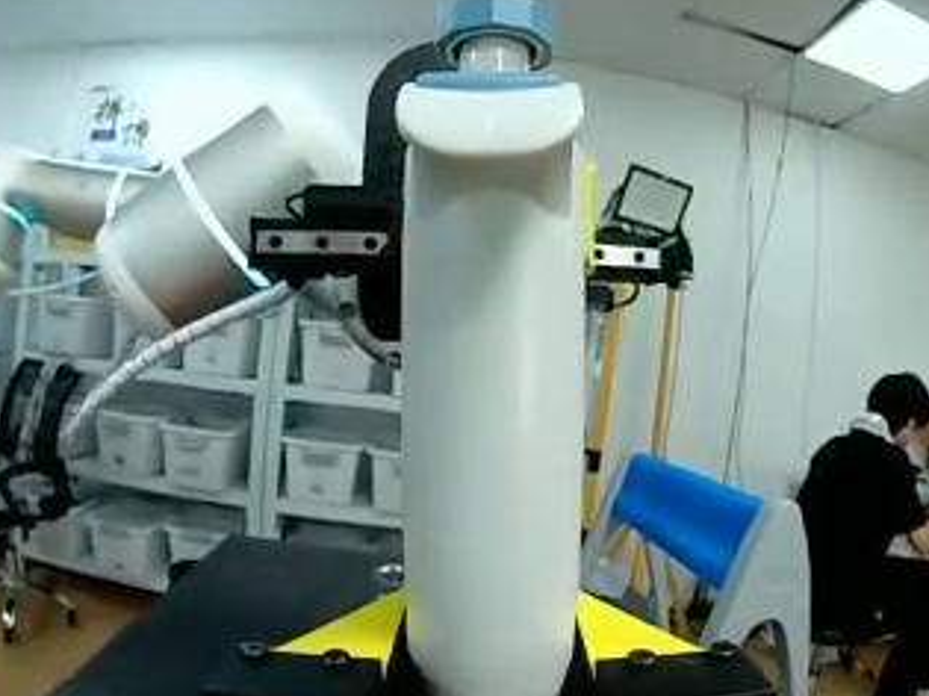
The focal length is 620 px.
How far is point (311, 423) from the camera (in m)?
2.497
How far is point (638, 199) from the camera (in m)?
2.025
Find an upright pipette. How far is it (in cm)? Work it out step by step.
Position in the image: (488, 446)
Opposite edges: (406, 524), (580, 522)
Span in pixels = √((580 - 406)² + (524 - 522)²) = 174 px
Actual span ≈ 2.2 cm
Distance = focal length · actual span / span in pixels = 620 · 2.2 / 174 = 7.8 cm
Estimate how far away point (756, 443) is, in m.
2.837
